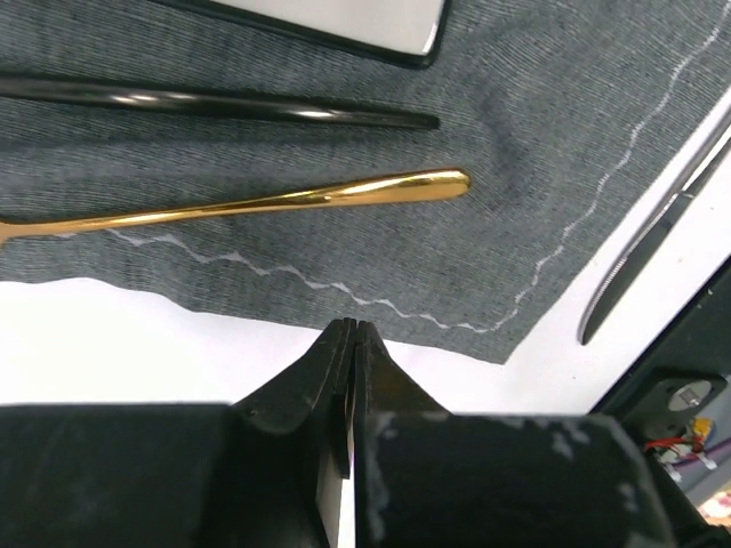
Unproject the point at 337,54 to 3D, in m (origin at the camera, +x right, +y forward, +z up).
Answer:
(-0.010, 0.131, 0.066)

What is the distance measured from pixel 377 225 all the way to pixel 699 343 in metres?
0.239

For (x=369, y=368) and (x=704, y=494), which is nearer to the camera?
(x=369, y=368)

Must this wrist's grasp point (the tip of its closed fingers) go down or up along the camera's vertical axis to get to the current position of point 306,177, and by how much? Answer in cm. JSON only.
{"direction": "up", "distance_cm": 5.1}

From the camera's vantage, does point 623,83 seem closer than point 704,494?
Yes

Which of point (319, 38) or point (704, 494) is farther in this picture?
point (704, 494)

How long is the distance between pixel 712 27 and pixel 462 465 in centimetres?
19.3

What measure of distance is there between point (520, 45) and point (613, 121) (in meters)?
0.053

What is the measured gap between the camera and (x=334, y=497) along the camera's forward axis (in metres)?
0.084

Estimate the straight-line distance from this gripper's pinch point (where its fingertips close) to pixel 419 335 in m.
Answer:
0.075

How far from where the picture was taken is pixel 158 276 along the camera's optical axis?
163mm

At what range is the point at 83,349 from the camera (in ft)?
0.577

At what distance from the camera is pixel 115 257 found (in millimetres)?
155

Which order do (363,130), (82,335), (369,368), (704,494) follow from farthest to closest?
(704,494), (82,335), (363,130), (369,368)

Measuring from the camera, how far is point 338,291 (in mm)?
188

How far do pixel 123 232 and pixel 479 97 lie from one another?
0.128 metres

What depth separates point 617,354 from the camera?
0.270 m

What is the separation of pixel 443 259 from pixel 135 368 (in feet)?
0.455

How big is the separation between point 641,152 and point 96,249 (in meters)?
0.210

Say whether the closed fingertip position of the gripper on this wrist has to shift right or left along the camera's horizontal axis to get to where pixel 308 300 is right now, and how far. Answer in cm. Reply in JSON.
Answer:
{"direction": "left", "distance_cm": 2.1}

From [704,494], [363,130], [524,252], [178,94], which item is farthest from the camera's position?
[704,494]

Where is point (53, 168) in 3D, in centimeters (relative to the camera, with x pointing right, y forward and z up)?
(-9.5, 13.2, 3.3)

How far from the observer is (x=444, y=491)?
0.030 meters

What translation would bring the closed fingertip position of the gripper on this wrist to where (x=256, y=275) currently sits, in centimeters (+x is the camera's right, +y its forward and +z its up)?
(-4.0, 2.4, 1.7)

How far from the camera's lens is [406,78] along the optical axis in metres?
0.140

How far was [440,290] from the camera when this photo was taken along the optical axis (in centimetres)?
20.2

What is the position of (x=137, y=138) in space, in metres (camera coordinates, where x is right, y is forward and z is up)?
(-0.069, 0.132, 0.042)
